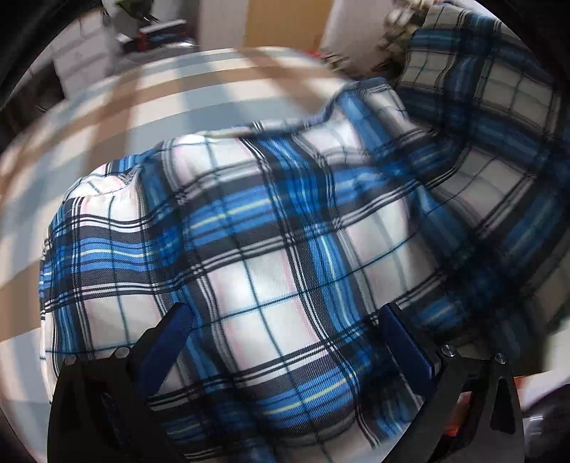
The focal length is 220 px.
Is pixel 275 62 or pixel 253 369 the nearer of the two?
pixel 253 369

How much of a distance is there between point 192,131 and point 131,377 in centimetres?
21.4

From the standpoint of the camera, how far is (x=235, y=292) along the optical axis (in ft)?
0.339

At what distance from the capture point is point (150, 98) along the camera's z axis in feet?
0.698

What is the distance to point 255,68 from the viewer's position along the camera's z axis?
0.272 metres

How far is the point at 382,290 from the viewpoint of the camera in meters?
0.120

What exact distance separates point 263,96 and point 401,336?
28.0 centimetres

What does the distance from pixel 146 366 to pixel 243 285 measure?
0.060 metres

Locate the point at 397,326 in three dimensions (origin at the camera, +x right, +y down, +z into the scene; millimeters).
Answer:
(50, 37, 85)

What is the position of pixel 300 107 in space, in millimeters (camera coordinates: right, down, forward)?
(17, -160, 224)

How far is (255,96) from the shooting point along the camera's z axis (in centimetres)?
22.7

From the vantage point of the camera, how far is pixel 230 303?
10.2cm

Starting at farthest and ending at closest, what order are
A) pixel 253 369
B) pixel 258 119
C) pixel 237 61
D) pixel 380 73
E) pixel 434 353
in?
pixel 380 73
pixel 237 61
pixel 258 119
pixel 253 369
pixel 434 353

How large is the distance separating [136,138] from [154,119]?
0.121 feet

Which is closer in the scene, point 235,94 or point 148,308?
point 148,308

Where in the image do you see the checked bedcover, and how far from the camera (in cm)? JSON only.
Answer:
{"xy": [149, 106], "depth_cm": 20.4}

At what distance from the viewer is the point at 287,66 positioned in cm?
28.7

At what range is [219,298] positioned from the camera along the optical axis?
103mm
